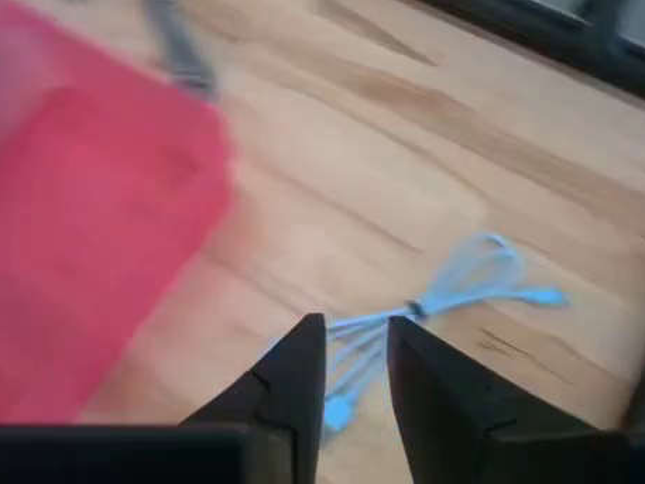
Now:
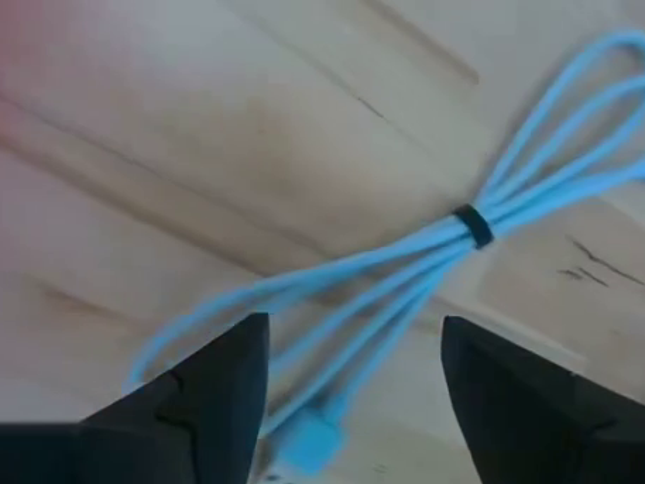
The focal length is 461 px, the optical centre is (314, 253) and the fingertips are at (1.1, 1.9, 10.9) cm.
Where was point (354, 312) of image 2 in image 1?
[356, 348]
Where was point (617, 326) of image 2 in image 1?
[523, 382]
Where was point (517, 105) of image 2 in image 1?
[437, 262]
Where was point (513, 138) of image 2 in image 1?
[435, 275]
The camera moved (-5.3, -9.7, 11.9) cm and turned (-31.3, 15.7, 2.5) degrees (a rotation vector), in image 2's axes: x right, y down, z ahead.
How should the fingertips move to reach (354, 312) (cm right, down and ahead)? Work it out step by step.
Same point in image 1: (356, 348)
Lens distortion: small
Corrected for the turn = (356, 348) rotated by (31.3, -15.7, -2.5) degrees = (223, 87)
Shift in y = 87 − 312 = -225 px
Pixels from centre = 87 − 253 = -166 px
Depth = (focal length × move down − pixels from centre × move ahead) ÷ shift = (461 × (-9.7) − (-166) × 11.9) ÷ (-225) = (-4471.7 − (-1975.4)) ÷ (-225) = -2496.3 ÷ (-225) = 11.1 cm
Right of the camera = (x − centre x) × depth ÷ focal length = (354 − 314) × 11.1 ÷ 461 = 1.0 cm
Down from the camera = (y − centre y) × depth ÷ focal length = (312 − 253) × 11.1 ÷ 461 = 1.4 cm
Offset = (right, down, depth) − fingertips = (1.0, 1.4, 11.1) − (1.1, 1.9, 10.9) = (-0.1, -0.5, 0.2) cm
Between the fingers? yes
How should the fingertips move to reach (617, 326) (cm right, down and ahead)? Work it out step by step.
Same point in image 1: (523, 382)
Lens distortion: small
Corrected for the turn = (523, 382) rotated by (31.3, -15.7, -2.5) degrees = (382, 116)
Shift in x = 382 − 617 = -235 px
Pixels from centre = 382 − 314 = 68 px
Depth = (focal length × move right − pixels from centre × move ahead) ÷ shift = (461 × (-5.3) − 68 × 11.9) ÷ (-235) = (-2443.3 − 809.2) ÷ (-235) = -3252.5 ÷ (-235) = 13.8 cm
Right of the camera = (x − centre x) × depth ÷ focal length = (617 − 314) × 13.8 ÷ 461 = 9.1 cm
Down from the camera = (y − centre y) × depth ÷ focal length = (326 − 253) × 13.8 ÷ 461 = 2.2 cm
Offset = (right, down, depth) − fingertips = (9.1, 2.2, 13.8) − (1.1, 1.9, 10.9) = (8.0, 0.3, 2.9) cm
Between the fingers? no
